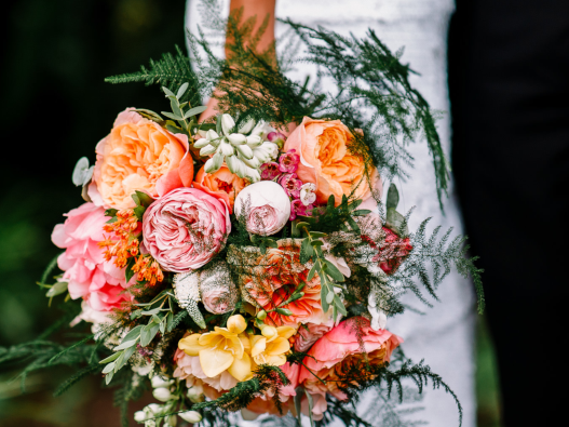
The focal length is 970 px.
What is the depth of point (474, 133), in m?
0.986
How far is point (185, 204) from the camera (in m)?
0.669
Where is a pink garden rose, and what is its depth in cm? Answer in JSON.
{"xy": [90, 264], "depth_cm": 69.1}
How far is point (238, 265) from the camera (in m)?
0.684
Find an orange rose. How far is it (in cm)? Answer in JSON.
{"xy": [138, 161], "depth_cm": 69.6}
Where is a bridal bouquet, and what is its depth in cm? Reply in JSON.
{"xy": [251, 251], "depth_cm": 68.4}
